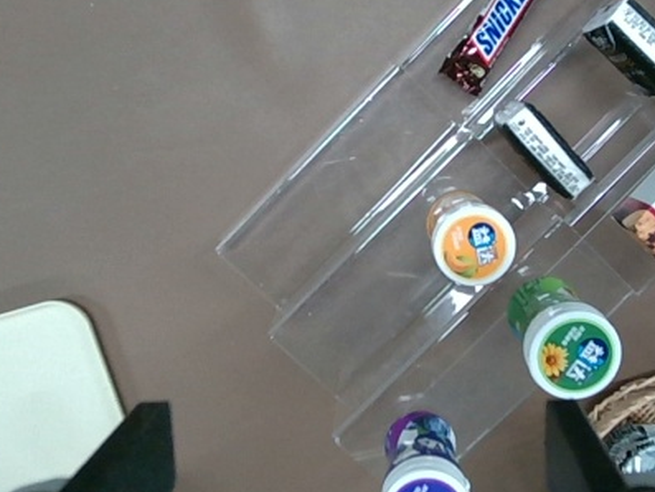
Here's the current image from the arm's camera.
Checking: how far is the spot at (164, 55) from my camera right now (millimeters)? 562
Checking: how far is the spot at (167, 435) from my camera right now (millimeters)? 145
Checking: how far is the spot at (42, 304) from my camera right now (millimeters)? 612
